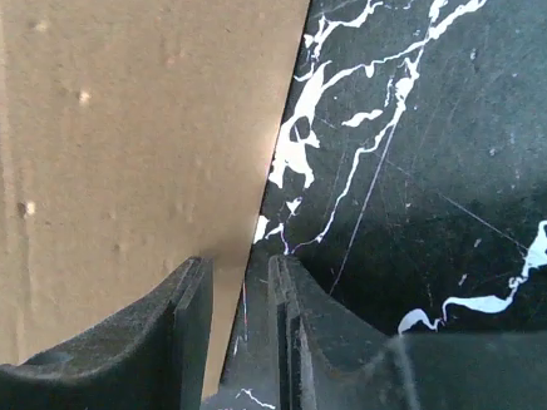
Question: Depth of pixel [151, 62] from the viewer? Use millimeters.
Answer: 107 mm

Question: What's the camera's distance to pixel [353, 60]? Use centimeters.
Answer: 11.9 cm

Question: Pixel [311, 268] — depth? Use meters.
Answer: 0.145 m

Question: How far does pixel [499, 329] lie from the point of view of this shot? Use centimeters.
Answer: 10.2 cm

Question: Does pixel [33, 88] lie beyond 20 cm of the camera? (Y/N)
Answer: N

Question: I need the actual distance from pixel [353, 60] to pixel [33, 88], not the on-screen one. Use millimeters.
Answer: 71 mm

